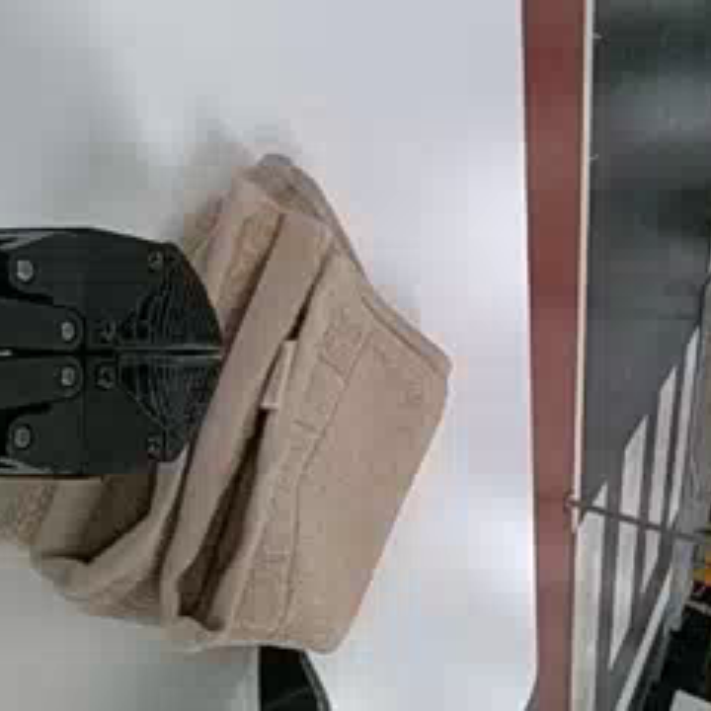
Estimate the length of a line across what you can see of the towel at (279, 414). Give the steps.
Real size ≈ 18.0 cm
Endpoints: (126, 617), (373, 291)
Size in the image = √((373 - 126)² + (617 - 291)²) = 409 px
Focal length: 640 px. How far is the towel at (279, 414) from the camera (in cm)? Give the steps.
Distance from the camera = focal length × real size / size in the image = 640 × 18.0 / 409 = 28.2 cm
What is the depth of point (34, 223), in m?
0.215
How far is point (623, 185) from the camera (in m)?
3.478
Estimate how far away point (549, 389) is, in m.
3.092
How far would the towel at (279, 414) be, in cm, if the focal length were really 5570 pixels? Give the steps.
Distance from the camera = focal length × real size / size in the image = 5570 × 18.0 / 409 = 245.1 cm
